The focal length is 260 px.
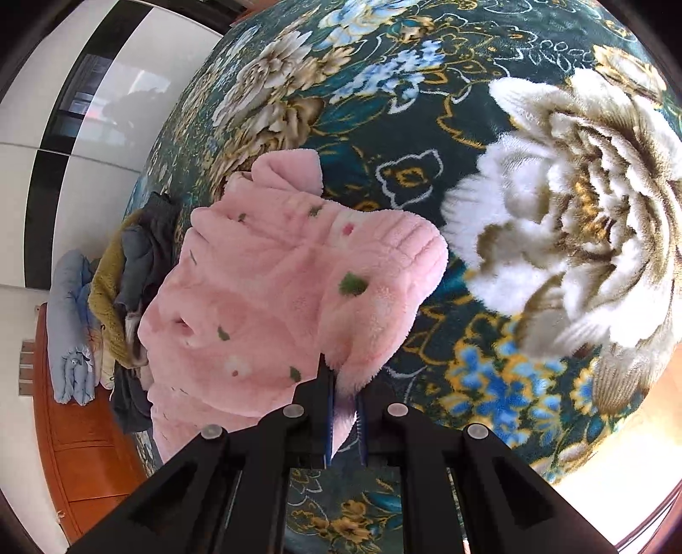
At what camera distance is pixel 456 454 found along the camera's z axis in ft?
0.203

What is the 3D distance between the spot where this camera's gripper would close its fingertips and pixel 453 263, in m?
0.095

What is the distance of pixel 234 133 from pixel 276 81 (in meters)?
0.117

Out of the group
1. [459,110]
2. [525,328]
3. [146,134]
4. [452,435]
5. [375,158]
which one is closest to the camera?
[452,435]

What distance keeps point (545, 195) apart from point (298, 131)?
261 mm

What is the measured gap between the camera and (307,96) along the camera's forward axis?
0.864 feet

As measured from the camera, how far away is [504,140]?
0.134 meters

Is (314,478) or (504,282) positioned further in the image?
(314,478)

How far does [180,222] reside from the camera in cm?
45.3

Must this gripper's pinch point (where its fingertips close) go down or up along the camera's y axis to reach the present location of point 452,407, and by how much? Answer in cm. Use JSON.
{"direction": "down", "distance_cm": 4.0}

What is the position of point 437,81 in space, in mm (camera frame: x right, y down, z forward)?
(86, -186, 161)

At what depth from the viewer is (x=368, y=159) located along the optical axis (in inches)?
7.96

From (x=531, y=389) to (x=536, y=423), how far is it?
0.086ft

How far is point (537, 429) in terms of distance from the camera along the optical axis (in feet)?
0.384

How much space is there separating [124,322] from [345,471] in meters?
0.472

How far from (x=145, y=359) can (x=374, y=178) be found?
55.3 cm

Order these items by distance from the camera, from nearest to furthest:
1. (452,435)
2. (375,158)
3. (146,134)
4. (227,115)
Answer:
(452,435) < (375,158) < (227,115) < (146,134)

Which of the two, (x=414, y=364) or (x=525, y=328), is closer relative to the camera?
(x=525, y=328)

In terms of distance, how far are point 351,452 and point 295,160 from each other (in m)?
0.254

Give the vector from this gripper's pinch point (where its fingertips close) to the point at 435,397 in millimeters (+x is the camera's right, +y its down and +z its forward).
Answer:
(63, 34, 30)

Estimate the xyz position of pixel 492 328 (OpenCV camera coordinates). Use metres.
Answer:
(0.095, 0.022, 0.142)

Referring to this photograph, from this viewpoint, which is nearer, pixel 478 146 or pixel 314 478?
pixel 478 146

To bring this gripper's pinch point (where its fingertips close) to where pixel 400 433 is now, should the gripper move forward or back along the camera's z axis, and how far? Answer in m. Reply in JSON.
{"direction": "back", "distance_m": 0.058}

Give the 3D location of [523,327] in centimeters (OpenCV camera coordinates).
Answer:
(11.2, 2.1, 13.1)

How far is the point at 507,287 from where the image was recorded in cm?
13.7

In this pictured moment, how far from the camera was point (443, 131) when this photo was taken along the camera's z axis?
0.162 meters

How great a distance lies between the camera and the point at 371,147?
20.1 cm
